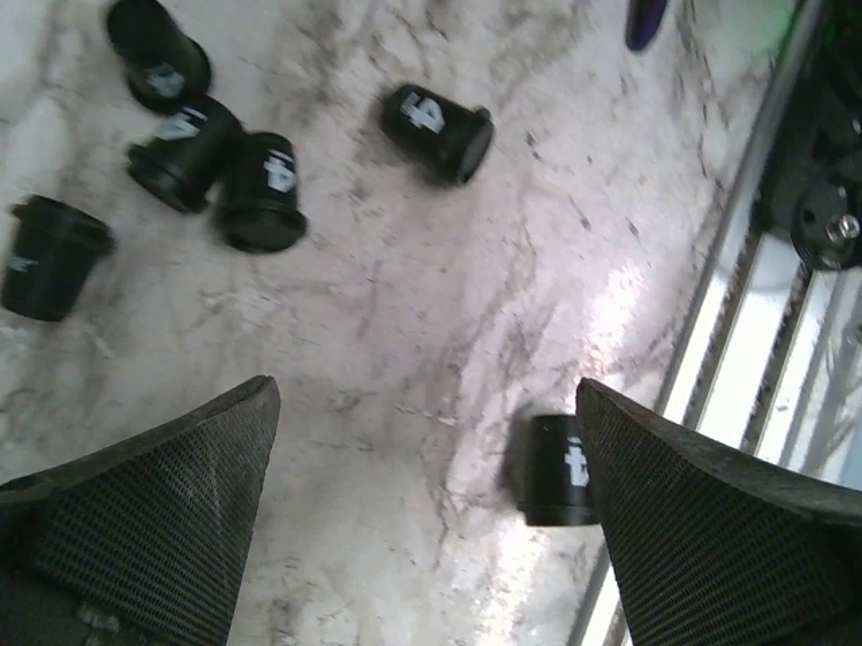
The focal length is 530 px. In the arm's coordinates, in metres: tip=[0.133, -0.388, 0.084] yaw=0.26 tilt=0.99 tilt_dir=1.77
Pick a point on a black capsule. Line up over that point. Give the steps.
Black capsule: pixel (559, 469)
Where the gripper would land: (399, 386)
Error right in the picture ~ 0.062 m
Error up in the picture ~ -0.032 m
Picture right, in the arm's axes = (cos(yaw), sin(yaw)) = (cos(0.26), sin(0.26)) = (0.966, 0.257)
Picture up, in the arm's axes = (-sin(yaw), cos(yaw)) = (-0.257, 0.966)
Move = error right * picture right + error up * picture up = 0.062 * (0.966, 0.257) + (-0.032) * (-0.257, 0.966) = (0.068, -0.015) m
Goal = tip + move = (0.133, -0.388) + (0.068, -0.015) = (0.201, -0.403) m
Length of the move = sqrt(0.068**2 + (-0.015)**2) = 0.070 m
Lined up before the move (within 0.02 m)? 0.070 >= 0.02, so no
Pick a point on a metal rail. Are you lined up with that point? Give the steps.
Metal rail: pixel (756, 271)
Where the gripper would land: (399, 386)
Error right in the picture ~ 0.170 m
Error up in the picture ~ 0.055 m
Picture right, in the arm's axes = (cos(yaw), sin(yaw)) = (cos(0.26), sin(0.26)) = (0.966, 0.257)
Picture up, in the arm's axes = (-sin(yaw), cos(yaw)) = (-0.257, 0.966)
Move = error right * picture right + error up * picture up = 0.170 * (0.966, 0.257) + 0.055 * (-0.257, 0.966) = (0.150, 0.097) m
Goal = tip + move = (0.133, -0.388) + (0.150, 0.097) = (0.283, -0.291) m
Length of the move = sqrt(0.150**2 + 0.097**2) = 0.179 m
Lined up (within 0.02 m)? 0.179 >= 0.02, so no
